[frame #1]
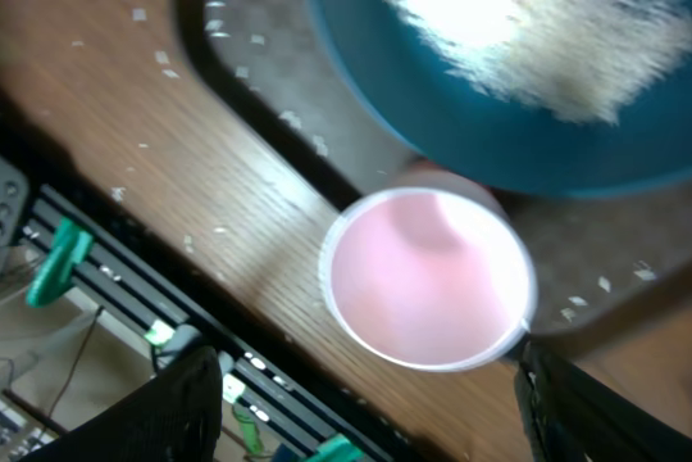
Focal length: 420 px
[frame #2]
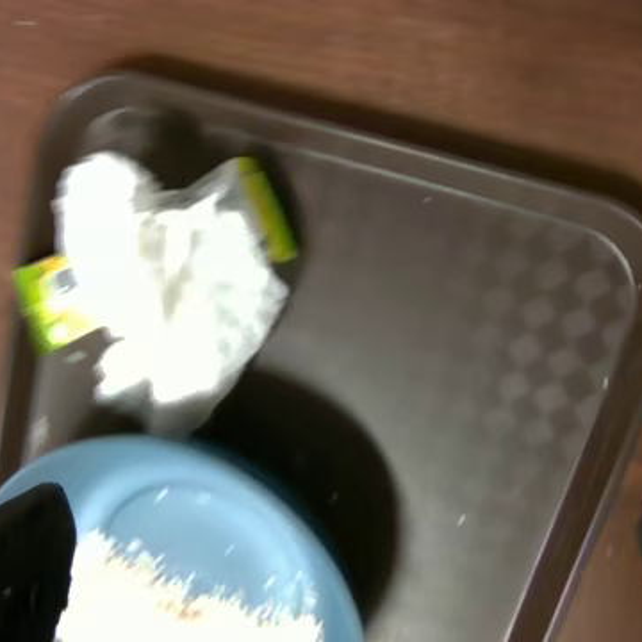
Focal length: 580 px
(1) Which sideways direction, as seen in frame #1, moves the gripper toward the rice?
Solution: Right.
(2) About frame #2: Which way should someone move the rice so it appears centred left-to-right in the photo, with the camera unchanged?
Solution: Right.
